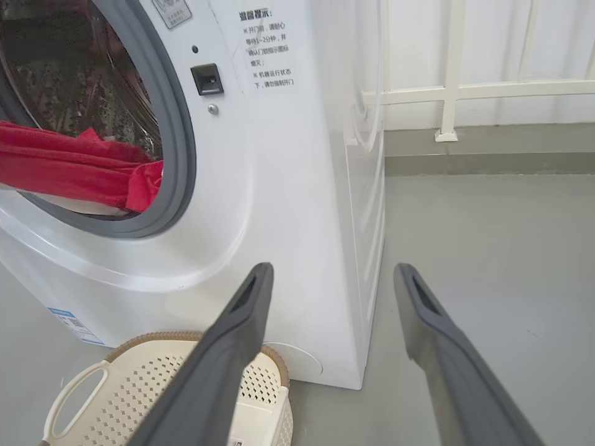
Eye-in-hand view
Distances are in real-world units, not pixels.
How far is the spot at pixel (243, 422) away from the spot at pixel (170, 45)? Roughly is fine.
About 513 mm.
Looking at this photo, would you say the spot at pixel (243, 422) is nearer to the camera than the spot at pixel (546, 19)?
Yes.
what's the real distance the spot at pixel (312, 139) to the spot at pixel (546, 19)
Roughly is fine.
About 1120 mm.
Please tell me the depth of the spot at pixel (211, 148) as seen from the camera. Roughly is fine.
About 299 mm.
